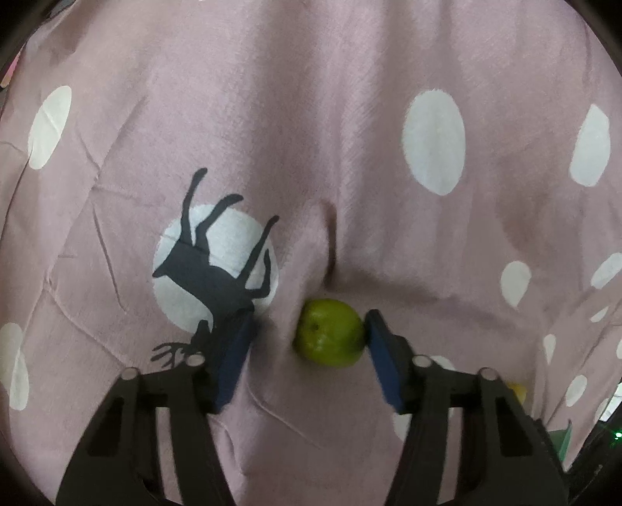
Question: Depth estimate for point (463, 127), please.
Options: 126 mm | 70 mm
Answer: 126 mm

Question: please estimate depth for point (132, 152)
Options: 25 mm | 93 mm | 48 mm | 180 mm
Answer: 93 mm

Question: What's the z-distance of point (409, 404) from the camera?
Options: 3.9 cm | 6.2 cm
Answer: 6.2 cm

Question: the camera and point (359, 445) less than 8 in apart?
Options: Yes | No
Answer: Yes

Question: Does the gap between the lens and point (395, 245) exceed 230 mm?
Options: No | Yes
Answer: No

